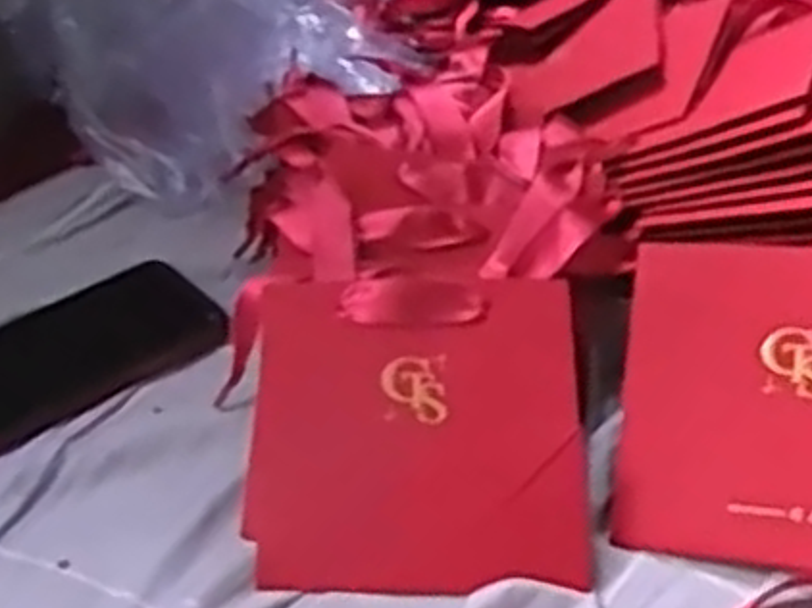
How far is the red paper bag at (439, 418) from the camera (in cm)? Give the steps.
Edge pixels: (248, 453), (586, 453)
True size ≈ 14.9 cm
Apparent size = 586 - 248 = 338 px
Focal length ≈ 1260 px
Depth = focal length × true size / apparent size = 1260 × 14.9 / 338 = 55.5 cm
